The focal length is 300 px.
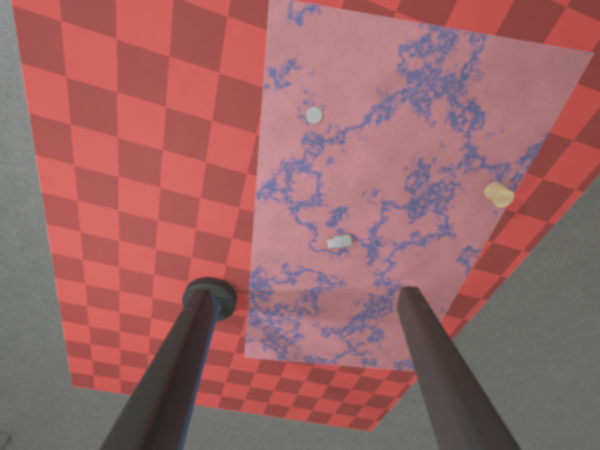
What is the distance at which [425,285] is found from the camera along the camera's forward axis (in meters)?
0.513

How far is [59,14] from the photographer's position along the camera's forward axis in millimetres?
312

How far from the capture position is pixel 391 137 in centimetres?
38.0

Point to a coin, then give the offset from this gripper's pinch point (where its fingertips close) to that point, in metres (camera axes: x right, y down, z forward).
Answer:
[314, 115], offset (0.015, -0.161, 0.238)

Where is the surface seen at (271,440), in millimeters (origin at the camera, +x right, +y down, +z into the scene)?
(-213, 1594, 2253)

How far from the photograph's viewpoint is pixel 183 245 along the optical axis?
0.468m

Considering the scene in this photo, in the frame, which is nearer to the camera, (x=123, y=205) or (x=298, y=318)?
(x=123, y=205)

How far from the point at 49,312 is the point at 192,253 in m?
1.560

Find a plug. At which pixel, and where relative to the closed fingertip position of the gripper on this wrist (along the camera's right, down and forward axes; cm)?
(340, 241), offset (5.8, -0.5, 32.8)

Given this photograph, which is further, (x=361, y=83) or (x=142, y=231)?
(x=142, y=231)

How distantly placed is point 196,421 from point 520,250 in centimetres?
235.1

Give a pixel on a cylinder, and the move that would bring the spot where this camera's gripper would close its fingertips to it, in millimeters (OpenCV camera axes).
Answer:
(498, 195), offset (255, -69, 268)

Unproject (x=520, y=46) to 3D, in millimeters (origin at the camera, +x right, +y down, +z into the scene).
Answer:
(238, -193, 328)

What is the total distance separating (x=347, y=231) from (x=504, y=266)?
0.269 meters

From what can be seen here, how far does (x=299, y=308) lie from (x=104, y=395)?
6.821ft

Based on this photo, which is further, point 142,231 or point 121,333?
point 121,333

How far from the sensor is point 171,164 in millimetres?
398

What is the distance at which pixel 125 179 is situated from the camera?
409mm

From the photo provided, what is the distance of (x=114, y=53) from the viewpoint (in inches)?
13.01

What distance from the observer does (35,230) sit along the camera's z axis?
1.264m
